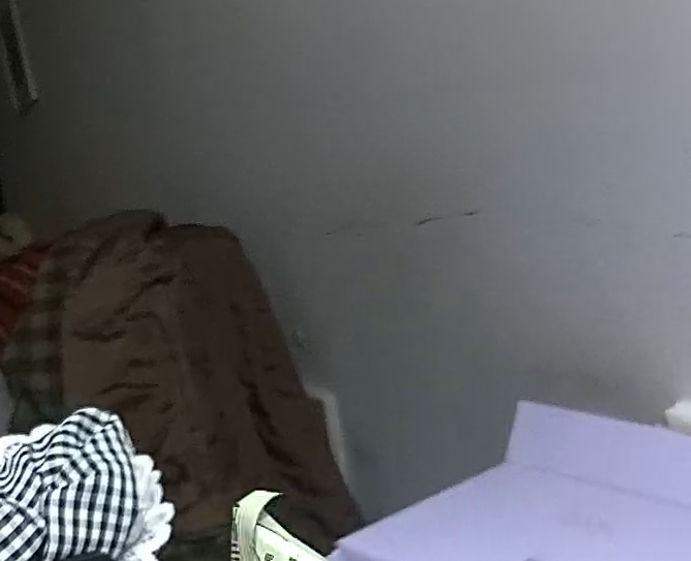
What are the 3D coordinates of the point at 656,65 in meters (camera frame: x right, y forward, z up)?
(0.253, 0.463, 0.193)

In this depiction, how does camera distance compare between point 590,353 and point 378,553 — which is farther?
point 590,353

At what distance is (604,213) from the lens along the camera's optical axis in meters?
0.542

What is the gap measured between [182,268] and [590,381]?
21.88 inches

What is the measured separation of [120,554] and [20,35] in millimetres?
2051

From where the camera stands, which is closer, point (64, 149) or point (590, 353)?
point (590, 353)

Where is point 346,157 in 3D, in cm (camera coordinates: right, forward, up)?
(0.4, 79.5, 15.6)

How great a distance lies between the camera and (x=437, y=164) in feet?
2.248

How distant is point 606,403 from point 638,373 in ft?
0.174

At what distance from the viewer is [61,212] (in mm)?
1879

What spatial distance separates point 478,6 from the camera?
22.93 inches

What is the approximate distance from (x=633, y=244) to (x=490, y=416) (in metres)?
0.287

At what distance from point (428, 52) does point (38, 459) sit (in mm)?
606

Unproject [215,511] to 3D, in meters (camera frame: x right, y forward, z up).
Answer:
(-0.172, 0.791, -0.304)

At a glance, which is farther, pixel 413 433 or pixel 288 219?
pixel 288 219

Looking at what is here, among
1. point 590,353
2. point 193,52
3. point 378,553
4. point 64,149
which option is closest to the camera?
point 378,553

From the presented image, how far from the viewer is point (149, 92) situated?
1171mm

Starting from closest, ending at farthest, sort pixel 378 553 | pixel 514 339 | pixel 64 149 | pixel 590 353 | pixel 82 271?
pixel 378 553
pixel 590 353
pixel 514 339
pixel 82 271
pixel 64 149

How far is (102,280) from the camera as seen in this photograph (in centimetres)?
78.9

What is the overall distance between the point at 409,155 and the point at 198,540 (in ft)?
1.819

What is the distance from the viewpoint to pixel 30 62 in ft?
5.746

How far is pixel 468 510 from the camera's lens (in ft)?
1.343

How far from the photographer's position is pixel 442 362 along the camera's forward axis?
2.477 feet
